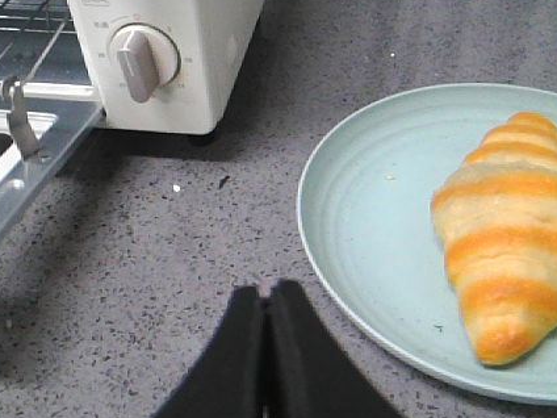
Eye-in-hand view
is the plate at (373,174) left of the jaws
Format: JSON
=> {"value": false}
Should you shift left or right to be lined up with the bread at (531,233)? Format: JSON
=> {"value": "right"}
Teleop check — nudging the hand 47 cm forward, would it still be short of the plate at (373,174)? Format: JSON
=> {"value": false}
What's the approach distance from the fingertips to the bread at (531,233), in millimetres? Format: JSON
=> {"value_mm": 144}
